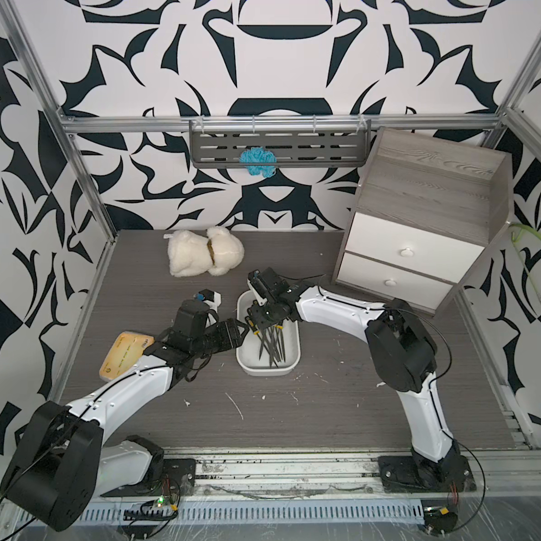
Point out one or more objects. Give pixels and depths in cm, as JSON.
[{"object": "green hoop tube", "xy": [517, 226], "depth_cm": 87.3}, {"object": "aluminium cage frame", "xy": [67, 124], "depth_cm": 92.6}, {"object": "teal crumpled cloth", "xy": [254, 154], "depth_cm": 92.3}, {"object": "white plush toy animal", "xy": [190, 254], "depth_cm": 101.0}, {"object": "grey white drawer cabinet", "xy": [424, 213], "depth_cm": 83.2}]
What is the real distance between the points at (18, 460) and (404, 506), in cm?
71.8
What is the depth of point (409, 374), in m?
0.541
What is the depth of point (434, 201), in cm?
86.0
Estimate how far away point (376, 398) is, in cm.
86.9
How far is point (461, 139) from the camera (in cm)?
99.9
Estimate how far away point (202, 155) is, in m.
0.950
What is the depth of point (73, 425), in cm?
44.6
